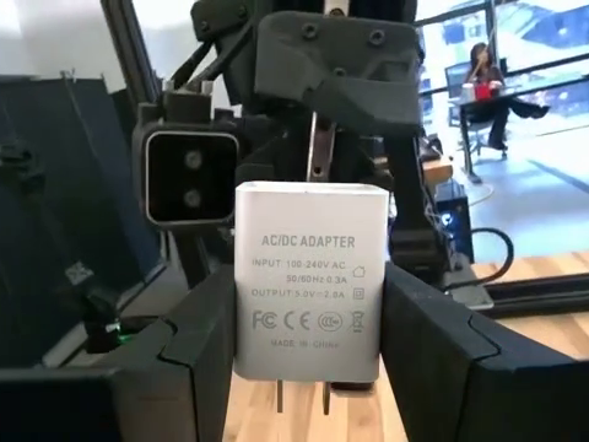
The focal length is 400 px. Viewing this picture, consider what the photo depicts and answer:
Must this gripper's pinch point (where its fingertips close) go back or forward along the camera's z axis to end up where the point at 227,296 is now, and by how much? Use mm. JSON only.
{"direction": "back", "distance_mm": 22}

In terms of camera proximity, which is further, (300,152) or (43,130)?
(43,130)

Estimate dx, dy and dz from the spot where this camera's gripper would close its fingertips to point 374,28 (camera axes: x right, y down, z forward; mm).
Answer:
(24, -86, 34)

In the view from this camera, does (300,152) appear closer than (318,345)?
No

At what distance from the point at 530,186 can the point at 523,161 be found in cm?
58.0

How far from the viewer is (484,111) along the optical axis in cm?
386.8

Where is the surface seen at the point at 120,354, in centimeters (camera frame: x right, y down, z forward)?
(-2.7, 2.1, 6.1)

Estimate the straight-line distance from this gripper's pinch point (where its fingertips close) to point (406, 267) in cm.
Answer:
50.3

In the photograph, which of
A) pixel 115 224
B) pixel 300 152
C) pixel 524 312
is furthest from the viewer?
pixel 115 224

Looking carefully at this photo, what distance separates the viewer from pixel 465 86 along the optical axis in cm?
378.7

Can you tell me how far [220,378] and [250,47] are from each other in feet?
0.61

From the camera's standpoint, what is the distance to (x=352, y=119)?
115mm

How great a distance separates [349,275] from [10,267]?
2.70 meters

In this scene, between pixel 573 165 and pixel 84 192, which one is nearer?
pixel 84 192

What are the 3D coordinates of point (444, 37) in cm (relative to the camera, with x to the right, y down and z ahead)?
(142.9, -175.0, 385.3)

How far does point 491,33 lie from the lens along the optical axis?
148.77 inches

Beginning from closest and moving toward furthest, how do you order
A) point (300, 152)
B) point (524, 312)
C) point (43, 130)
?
point (300, 152)
point (524, 312)
point (43, 130)

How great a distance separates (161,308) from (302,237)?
112.67 inches

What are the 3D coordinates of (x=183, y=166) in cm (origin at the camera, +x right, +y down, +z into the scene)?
(-5.0, -2.5, 17.9)

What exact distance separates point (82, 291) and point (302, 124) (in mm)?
679

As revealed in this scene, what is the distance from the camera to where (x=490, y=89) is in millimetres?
3752

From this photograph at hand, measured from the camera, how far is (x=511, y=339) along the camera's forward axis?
0.07 metres

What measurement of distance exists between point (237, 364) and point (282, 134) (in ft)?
0.36

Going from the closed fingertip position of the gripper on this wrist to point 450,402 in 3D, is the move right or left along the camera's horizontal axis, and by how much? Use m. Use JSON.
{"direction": "right", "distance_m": 0.021}

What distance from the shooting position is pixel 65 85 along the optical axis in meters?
2.87

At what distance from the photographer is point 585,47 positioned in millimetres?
3710

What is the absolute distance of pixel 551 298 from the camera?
58.9cm
